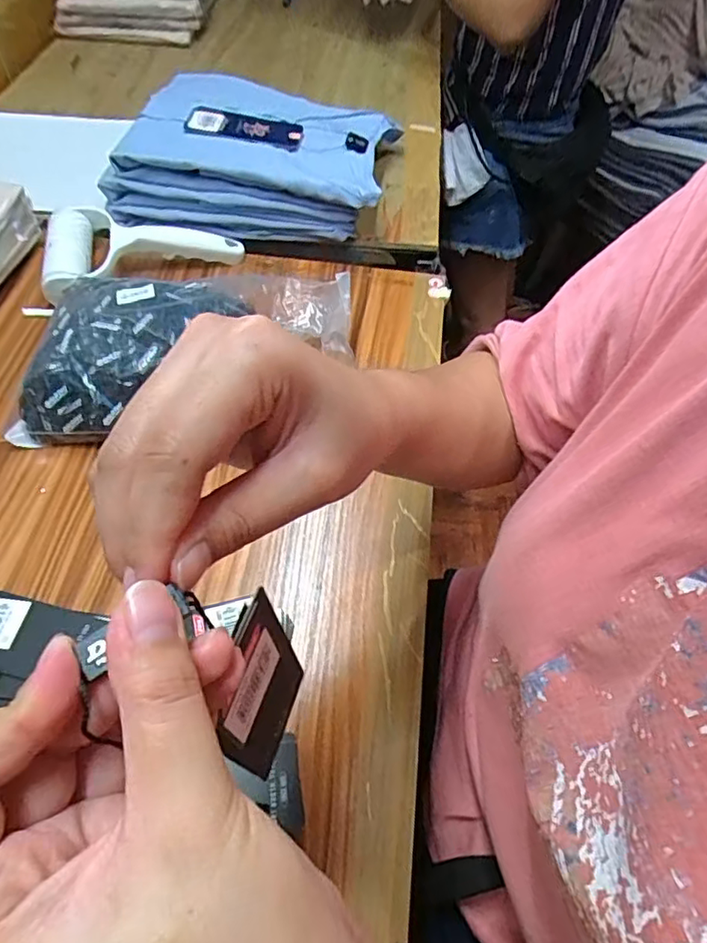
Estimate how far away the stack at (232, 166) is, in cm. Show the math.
Opposite edges: (110, 153), (382, 191)
Actual size ≈ 30.3 cm
Size in the image = √((382 − 110)² + (191 − 153)²) = 275 px
Focal length ≈ 580 px
Depth = focal length × actual size ÷ size in the image = 580 × 30.3 ÷ 275 = 63.9 cm
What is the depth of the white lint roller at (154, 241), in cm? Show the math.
Opposite edges: (42, 288), (242, 244)
Actual size ≈ 20.7 cm
Size in the image = √((242 − 42)² + (288 − 244)²) = 205 px
Depth = focal length × actual size ÷ size in the image = 580 × 20.7 ÷ 205 = 58.6 cm
